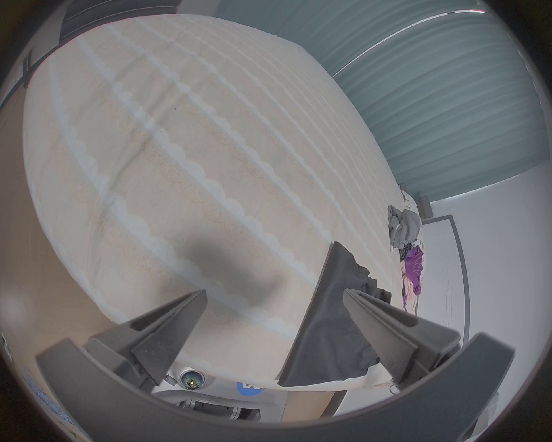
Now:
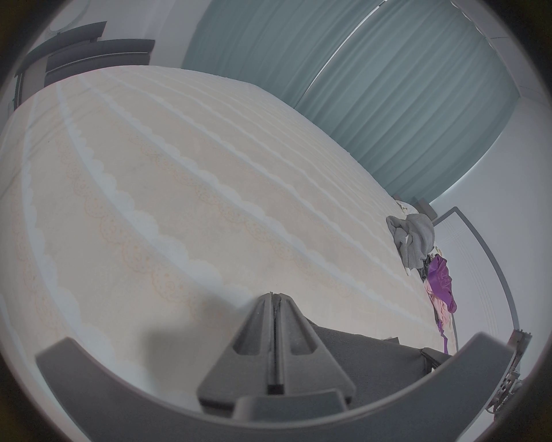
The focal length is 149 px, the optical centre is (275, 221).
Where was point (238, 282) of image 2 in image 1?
[327, 229]
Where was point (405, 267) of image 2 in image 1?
[391, 244]
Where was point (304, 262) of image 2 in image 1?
[346, 225]
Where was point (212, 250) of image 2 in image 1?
[320, 214]
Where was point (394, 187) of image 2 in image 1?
[403, 177]
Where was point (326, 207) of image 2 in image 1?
[356, 194]
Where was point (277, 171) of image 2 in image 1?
[336, 166]
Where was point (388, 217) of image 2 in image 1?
[389, 206]
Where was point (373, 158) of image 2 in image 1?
[393, 145]
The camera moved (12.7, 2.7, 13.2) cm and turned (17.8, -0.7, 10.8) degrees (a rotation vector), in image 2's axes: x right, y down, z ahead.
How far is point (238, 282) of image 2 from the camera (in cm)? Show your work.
Same point in image 1: (327, 229)
Lens distortion: small
Corrected for the turn = (327, 229) rotated by (-17.8, 0.7, -10.8) degrees = (337, 267)
Parallax in x = 337 − 238 = 99 px
Pixels from centre = 337 − 275 = 62 px
Depth = (focal length × move right − pixels from centre × move ahead) / parallax = (149 × 12.7 − 62 × 13.2) / 99 = (1892.3 − 818.4) / 99 = 1073.9 / 99 = 10.8 cm
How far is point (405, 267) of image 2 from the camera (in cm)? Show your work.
Same point in image 1: (391, 244)
Lens distortion: too large to triangulate
Depth ≈ 30.7 cm
